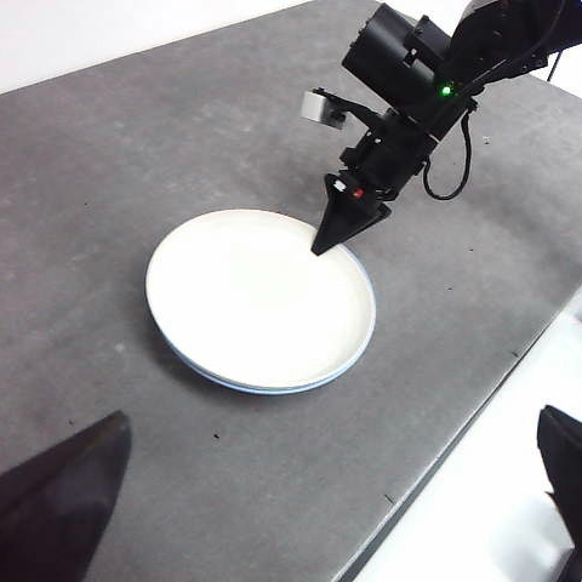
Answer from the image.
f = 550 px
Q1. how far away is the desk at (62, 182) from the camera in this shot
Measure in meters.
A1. The desk at (62, 182) sits about 0.683 m away.

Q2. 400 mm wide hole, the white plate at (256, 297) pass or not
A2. yes

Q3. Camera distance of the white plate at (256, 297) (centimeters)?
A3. It's 55.2 cm away.

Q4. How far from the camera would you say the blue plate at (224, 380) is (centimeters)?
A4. 48.0 cm, roughly.

